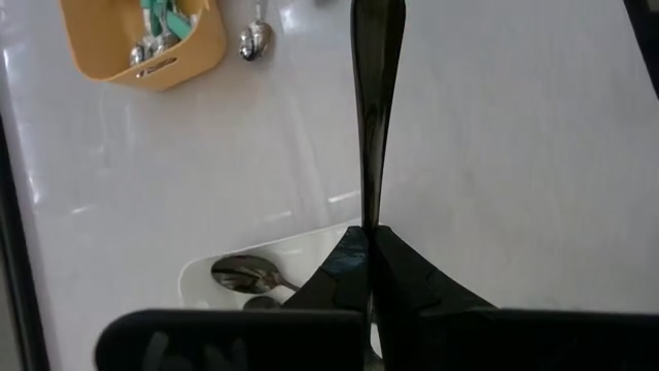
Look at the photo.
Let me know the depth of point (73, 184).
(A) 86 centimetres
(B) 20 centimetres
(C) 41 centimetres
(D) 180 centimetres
(C) 41 centimetres
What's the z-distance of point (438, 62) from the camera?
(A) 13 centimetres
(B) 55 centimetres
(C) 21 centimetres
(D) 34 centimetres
(D) 34 centimetres
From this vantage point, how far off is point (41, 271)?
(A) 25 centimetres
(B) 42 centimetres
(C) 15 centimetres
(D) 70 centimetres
(B) 42 centimetres
